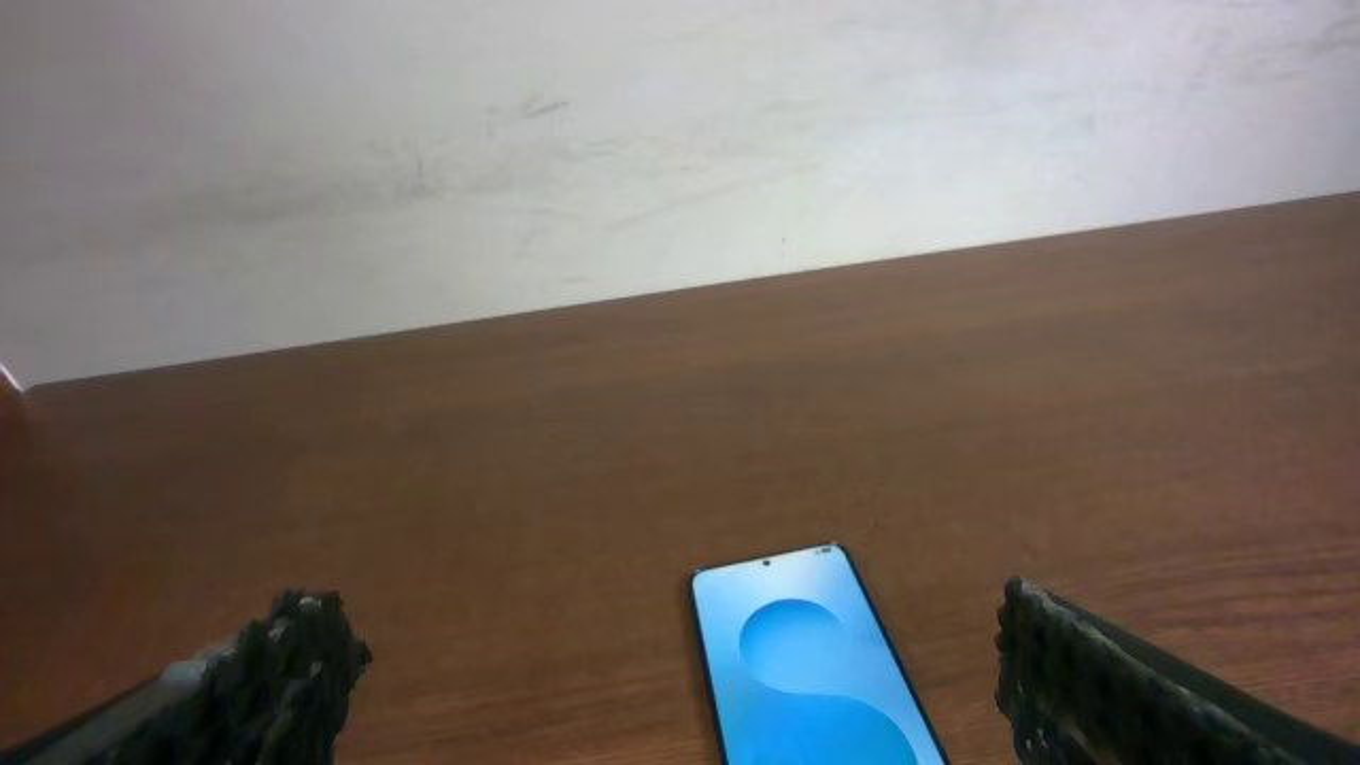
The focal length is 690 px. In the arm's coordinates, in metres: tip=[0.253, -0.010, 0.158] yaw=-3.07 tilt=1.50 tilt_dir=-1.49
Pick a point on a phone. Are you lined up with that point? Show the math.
Phone: at (810, 687)
Going straight down, the gripper lands: below the image
Offset right in the image: about 0.032 m
Offset up in the image: about 0.106 m
Image right, in the arm's axes = (cos(yaw), sin(yaw)) = (cos(-3.07), sin(-3.07)) = (-0.997, -0.072)
Image up, in the arm's axes = (-sin(yaw), cos(yaw)) = (0.072, -0.997)
Move = offset right * image right + offset up * image up = 0.032 * (-0.997, -0.072) + 0.106 * (0.072, -0.997) = (-0.024, -0.108) m
New position = tip + move = (0.253, -0.010) + (-0.024, -0.108) = (0.229, -0.118) m
Distance to move = sqrt((-0.024)^2 + (-0.108)^2) = 0.111 m
Lined up (within 0.02 m)? 0.111 >= 0.02, so no
